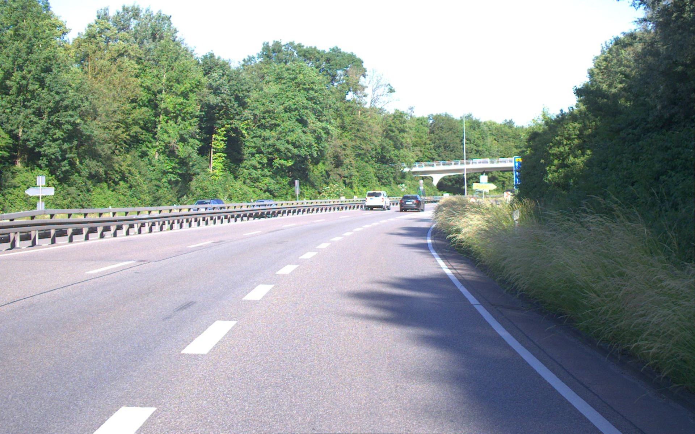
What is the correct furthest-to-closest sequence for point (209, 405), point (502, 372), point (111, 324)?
point (111, 324) > point (502, 372) > point (209, 405)

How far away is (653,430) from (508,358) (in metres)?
3.60

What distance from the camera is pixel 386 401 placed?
925 centimetres

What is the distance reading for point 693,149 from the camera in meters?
26.9

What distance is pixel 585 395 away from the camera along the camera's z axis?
389 inches

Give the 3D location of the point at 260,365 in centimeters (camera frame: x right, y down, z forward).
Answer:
(-77, 139, 1136)

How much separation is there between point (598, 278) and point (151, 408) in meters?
4.89

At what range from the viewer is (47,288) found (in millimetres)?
19859

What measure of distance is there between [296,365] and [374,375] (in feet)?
2.90

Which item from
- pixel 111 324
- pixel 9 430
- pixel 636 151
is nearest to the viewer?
pixel 9 430

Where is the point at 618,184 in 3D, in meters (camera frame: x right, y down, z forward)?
(7.39, -0.74, 33.59)

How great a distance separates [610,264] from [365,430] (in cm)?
404

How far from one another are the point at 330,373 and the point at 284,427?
253cm

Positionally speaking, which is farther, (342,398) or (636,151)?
(636,151)

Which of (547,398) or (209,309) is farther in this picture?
(209,309)

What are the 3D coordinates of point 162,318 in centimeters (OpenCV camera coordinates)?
(-226, 130, 1533)

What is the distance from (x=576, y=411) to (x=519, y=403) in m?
0.43

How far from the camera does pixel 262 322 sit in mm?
14967

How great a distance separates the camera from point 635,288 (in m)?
10.6

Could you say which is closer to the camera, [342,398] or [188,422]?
[188,422]

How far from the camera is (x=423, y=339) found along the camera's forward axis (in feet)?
44.1

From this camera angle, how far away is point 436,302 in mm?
18085

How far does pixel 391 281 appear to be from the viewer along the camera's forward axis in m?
22.5
